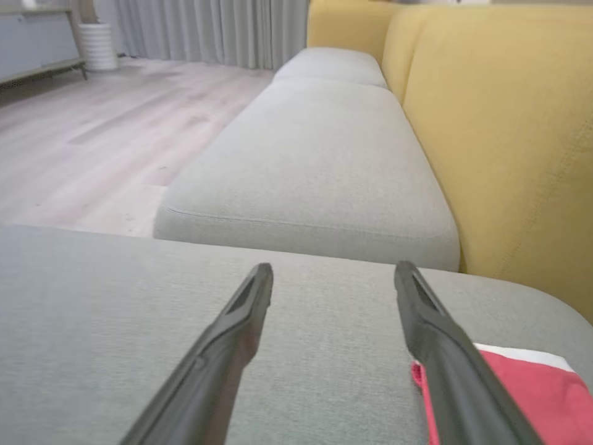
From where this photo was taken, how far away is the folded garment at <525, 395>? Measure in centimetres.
20.8 cm.
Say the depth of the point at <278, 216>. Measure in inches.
It's roughly 20.5 in from the lens.
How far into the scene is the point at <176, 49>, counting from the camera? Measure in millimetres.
Estimated at 3529 mm.
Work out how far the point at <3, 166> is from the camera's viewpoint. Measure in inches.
It's about 55.5 in away.
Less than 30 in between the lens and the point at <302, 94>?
no
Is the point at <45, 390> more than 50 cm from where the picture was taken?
no
